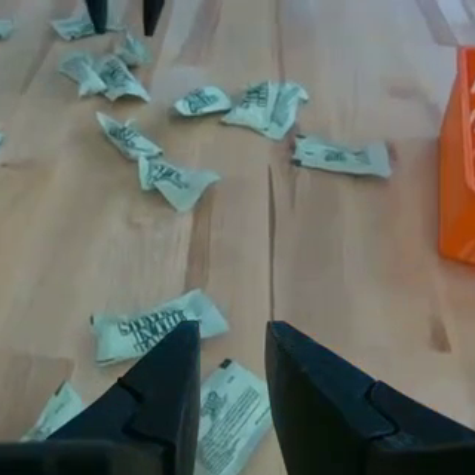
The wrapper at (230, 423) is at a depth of 198 mm.
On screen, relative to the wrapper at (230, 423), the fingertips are higher.
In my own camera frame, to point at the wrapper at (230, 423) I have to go down.
